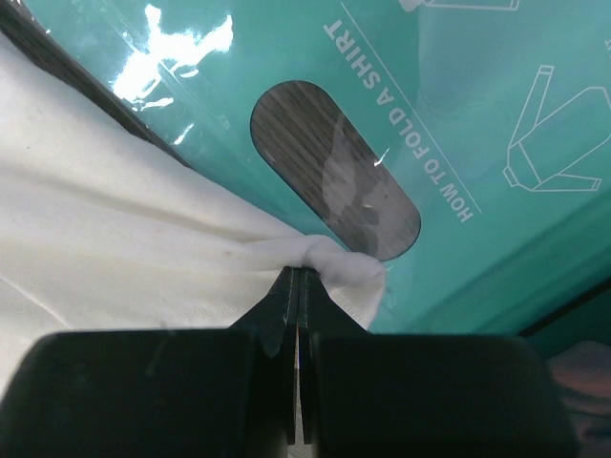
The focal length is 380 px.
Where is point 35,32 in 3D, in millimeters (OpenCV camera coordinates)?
(-77, -56, 105)

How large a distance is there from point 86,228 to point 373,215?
0.104 m

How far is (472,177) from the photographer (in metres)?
0.142

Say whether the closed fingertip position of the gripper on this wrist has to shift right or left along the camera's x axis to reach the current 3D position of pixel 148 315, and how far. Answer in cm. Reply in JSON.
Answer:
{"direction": "left", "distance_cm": 6.0}

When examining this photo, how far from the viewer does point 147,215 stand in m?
0.130

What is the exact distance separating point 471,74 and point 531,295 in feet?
0.364

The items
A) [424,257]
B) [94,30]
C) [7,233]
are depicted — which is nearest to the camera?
[94,30]

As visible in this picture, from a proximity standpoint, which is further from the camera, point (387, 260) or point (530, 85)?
point (387, 260)

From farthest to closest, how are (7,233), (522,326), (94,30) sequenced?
(522,326) → (7,233) → (94,30)

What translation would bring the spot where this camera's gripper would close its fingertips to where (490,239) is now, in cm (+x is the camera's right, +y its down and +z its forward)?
(8.0, -1.4, 0.8)

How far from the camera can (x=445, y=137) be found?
0.438 ft

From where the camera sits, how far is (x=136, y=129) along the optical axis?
0.121m

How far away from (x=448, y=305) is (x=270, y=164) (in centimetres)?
10.7

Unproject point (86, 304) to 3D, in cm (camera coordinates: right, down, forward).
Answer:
(-8.6, 3.0, 14.4)

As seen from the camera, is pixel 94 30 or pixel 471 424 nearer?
pixel 471 424

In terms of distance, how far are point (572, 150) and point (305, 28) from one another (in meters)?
0.111

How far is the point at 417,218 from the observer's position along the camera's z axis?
149 millimetres

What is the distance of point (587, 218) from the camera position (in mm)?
158

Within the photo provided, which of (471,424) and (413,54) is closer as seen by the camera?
(471,424)

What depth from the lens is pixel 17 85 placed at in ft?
0.354

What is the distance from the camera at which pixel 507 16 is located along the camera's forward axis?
0.381ft

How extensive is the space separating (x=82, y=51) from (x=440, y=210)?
5.24 inches

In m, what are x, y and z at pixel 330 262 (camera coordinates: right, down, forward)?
(0.009, 0.013, 0.141)

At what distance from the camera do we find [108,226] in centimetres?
13.0

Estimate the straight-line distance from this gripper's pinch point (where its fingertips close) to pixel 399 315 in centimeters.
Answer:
5.6

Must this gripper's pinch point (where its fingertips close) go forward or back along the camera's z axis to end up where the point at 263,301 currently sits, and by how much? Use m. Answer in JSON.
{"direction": "back", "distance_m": 0.048}
